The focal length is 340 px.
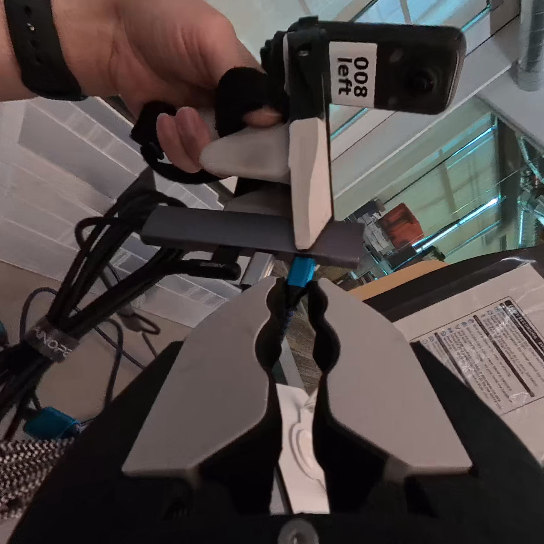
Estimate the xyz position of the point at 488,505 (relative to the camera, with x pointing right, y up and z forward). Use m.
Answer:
(0.037, -0.040, 0.051)

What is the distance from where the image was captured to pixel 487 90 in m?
3.06

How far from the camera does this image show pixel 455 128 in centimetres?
333.1

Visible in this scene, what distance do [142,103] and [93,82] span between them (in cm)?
3.1

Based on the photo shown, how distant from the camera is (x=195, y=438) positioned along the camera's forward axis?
0.07m

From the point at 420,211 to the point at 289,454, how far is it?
5.02 meters

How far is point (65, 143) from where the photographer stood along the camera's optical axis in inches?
18.02

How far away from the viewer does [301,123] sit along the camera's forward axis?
0.497ft

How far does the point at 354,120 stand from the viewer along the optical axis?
11.048 feet

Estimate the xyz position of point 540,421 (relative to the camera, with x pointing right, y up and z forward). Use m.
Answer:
(0.308, -0.171, 0.350)

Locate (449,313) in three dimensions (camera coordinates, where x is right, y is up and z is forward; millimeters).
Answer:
(248, -59, 450)

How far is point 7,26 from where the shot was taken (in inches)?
8.05

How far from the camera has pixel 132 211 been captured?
18.3cm

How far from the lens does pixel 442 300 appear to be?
46.4 cm
